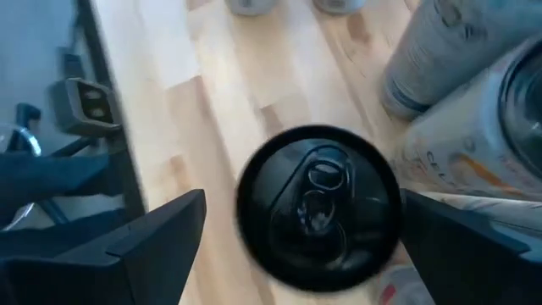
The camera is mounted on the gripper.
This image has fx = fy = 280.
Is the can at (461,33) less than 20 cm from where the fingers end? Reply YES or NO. YES
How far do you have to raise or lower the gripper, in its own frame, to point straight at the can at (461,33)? up 6.2 cm
